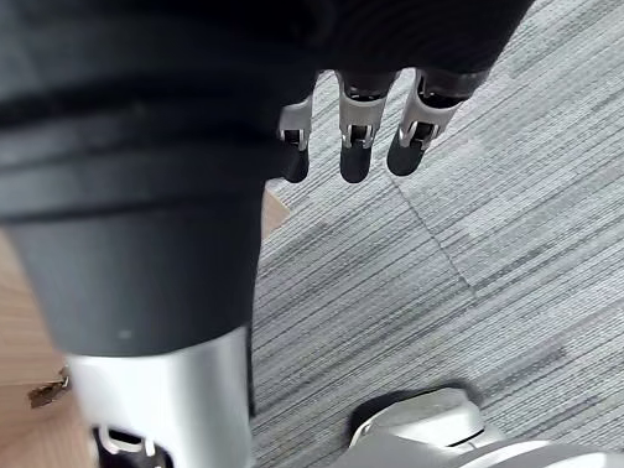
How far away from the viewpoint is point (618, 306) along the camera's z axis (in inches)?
20.88

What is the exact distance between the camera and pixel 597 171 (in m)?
0.579

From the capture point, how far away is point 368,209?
26.20 inches

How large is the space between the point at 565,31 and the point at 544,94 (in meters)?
0.120

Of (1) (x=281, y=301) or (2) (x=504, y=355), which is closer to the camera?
(2) (x=504, y=355)

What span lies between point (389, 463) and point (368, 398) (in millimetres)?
413

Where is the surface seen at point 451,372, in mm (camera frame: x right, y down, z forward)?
(210, 209, 558)

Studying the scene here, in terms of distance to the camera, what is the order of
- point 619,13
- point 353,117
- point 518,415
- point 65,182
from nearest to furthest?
1. point 65,182
2. point 353,117
3. point 518,415
4. point 619,13

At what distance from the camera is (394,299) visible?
0.610 m

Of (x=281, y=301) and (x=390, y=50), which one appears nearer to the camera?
(x=390, y=50)

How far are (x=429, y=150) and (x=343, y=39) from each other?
0.636m

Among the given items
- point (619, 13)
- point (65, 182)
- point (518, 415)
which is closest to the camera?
point (65, 182)

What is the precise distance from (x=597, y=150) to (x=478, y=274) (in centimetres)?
25.5

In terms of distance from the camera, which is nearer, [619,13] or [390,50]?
[390,50]

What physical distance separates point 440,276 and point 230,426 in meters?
0.586

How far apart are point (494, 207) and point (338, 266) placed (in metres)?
0.265

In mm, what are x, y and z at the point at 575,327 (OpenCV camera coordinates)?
(375, 134, 536)

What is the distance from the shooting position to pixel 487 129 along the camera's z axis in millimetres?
642

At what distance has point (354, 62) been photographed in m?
0.074

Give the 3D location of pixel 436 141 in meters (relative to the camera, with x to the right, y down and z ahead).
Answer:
(0.212, -0.157, 0.662)

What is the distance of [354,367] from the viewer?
0.598m

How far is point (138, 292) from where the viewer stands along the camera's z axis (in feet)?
0.148

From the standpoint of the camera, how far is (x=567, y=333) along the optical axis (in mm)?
536
